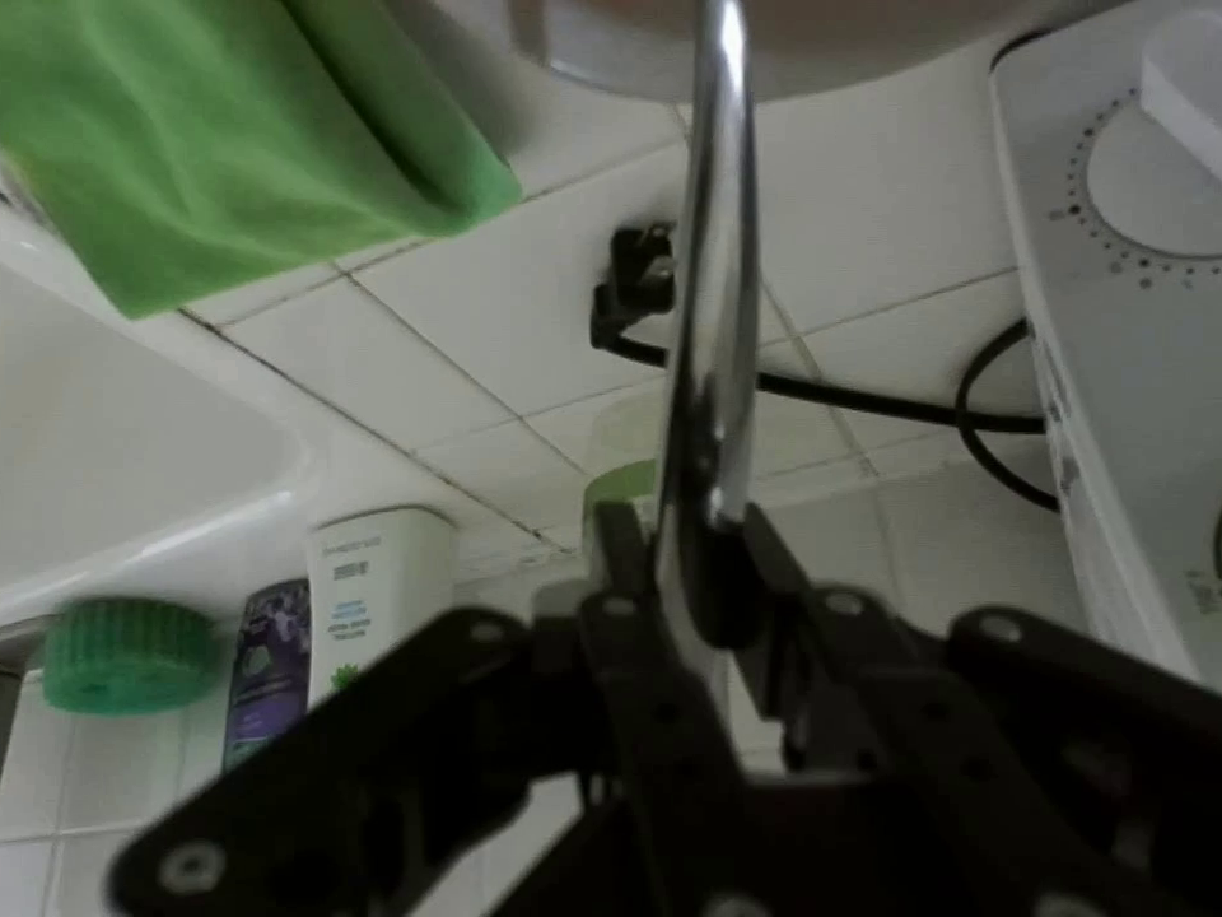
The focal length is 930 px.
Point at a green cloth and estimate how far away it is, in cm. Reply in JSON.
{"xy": [236, 138], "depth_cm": 20.1}
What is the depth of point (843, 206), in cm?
27.2
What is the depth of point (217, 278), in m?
0.271
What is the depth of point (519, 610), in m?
0.526
